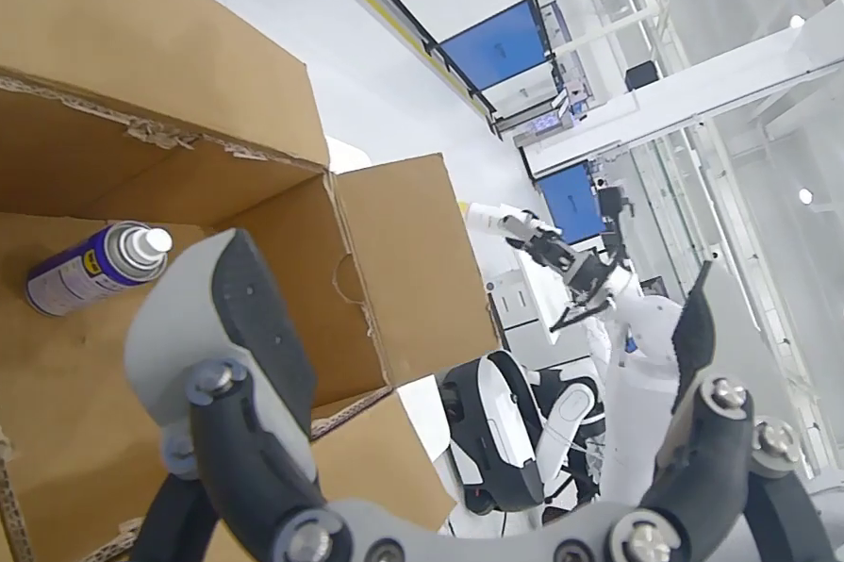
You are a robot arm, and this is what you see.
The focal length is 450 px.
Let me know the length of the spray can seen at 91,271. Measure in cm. My estimate is 11.1 centimeters.
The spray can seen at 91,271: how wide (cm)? I'd say 4.3 centimeters.
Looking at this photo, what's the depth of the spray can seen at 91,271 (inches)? 11.4 inches, roughly.
